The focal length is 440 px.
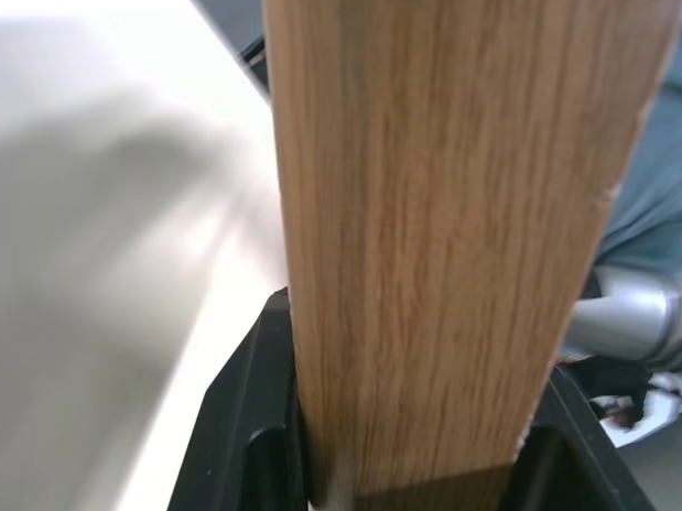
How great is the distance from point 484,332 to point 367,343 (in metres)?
0.015

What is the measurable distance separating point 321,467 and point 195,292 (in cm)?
24.1

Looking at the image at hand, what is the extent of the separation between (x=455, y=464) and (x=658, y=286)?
0.332m

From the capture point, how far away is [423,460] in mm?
61

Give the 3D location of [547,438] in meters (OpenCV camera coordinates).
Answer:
(0.029, 0.026, 0.061)

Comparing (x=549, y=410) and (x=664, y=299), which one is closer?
(x=549, y=410)

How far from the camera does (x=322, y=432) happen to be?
0.062 m

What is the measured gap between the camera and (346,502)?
0.065 meters

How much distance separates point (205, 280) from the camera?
0.299 metres

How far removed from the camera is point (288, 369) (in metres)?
0.067

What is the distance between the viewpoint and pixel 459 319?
0.055 m

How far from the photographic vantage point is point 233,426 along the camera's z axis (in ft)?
0.200

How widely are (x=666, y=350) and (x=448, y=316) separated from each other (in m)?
0.336

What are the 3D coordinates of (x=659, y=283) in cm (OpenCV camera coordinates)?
(23.5, 2.1, 31.8)

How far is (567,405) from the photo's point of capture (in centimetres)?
6.5

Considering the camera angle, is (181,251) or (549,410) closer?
(549,410)

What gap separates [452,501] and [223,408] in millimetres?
37

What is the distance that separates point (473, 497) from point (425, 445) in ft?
0.045

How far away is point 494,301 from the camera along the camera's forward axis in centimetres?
5.4

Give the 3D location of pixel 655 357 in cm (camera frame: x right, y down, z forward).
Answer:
(22.5, 7.3, 30.9)
